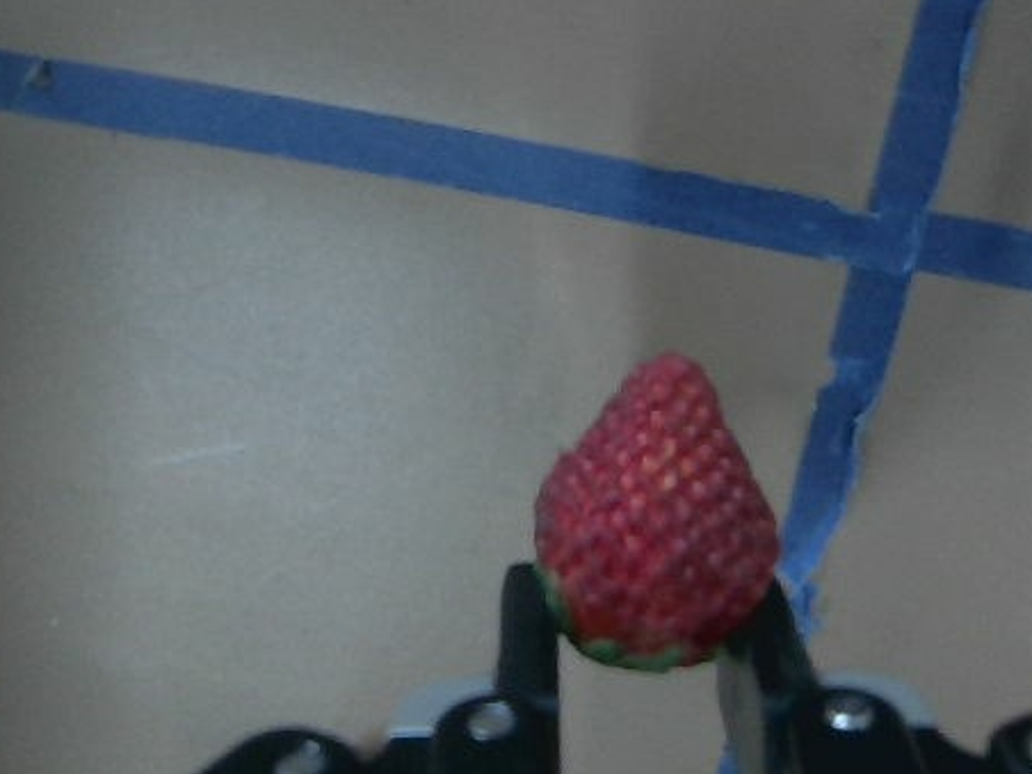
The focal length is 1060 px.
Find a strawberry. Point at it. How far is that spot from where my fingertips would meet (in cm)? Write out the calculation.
Where the fingertips would meet: pixel (639, 631), depth: about 16.0 cm
Strawberry: pixel (654, 519), depth: about 12.9 cm
Forward = object depth - fingertip depth = 12.9 - 16.0 = -3.1 cm
Right of the fingertips: about -0.1 cm
Down from the fingertips: about -2.5 cm
Total distance = sqrt(forward^2 + right^2 + down^2) = sqrt((-3.1)^2 + (-0.1)^2 + (-2.5)^2) = 4.0 cm
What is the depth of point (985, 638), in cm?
18.4
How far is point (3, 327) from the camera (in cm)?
18.2
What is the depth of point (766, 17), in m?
0.16
